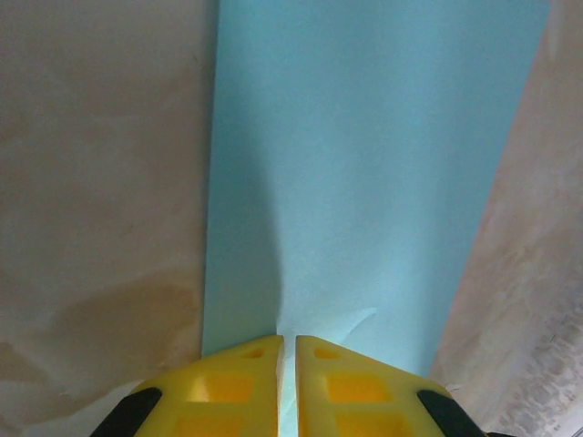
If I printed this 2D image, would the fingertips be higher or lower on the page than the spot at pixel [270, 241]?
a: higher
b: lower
b: lower
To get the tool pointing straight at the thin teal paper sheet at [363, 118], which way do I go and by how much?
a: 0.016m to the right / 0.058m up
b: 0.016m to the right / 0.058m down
a: 0.016m to the right / 0.058m up
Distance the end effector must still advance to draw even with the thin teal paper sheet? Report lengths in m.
0.012m
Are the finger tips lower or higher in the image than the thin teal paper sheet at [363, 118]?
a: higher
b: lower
b: lower
